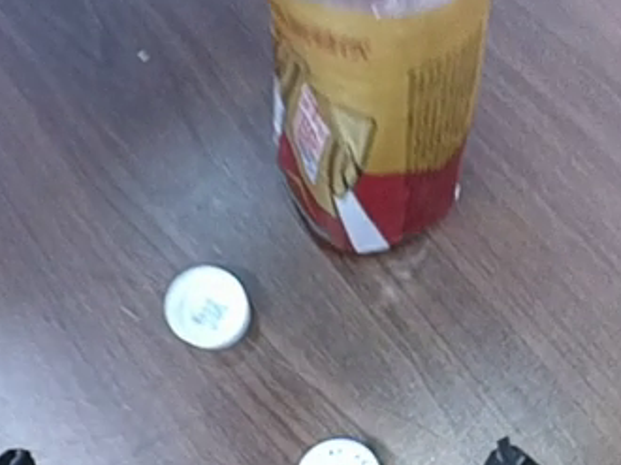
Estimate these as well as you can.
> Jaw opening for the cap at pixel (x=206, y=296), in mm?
Approx. 32 mm
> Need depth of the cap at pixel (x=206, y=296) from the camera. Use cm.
Approx. 23.7 cm
